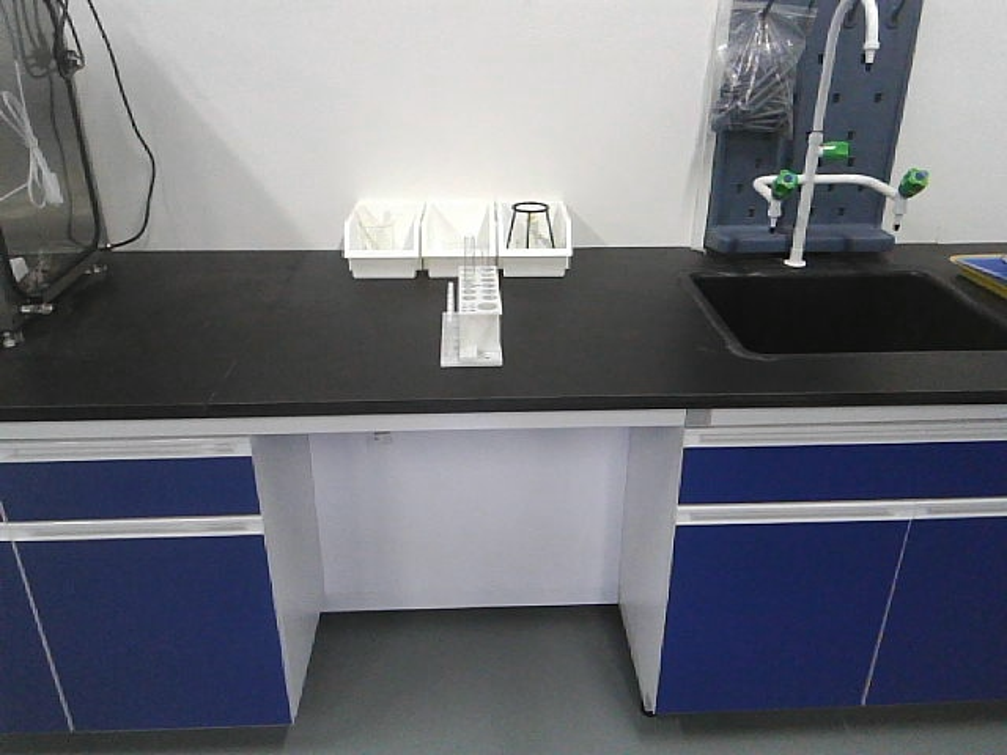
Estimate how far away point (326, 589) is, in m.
1.70
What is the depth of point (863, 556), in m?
1.32
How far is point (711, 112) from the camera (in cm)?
165.8
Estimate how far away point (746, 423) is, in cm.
119.9
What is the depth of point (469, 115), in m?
1.68
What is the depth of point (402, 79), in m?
1.66
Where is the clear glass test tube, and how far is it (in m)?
(474, 243), 1.784 m
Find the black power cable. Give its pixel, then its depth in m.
(107, 44), 1.598 m
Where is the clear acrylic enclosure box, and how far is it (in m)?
(51, 236), 1.742 m
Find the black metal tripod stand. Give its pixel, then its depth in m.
(527, 208), 1.744 m
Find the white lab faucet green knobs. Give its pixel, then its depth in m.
(773, 187), 1.445 m
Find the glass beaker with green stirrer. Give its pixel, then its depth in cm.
(370, 236), 172.2 cm
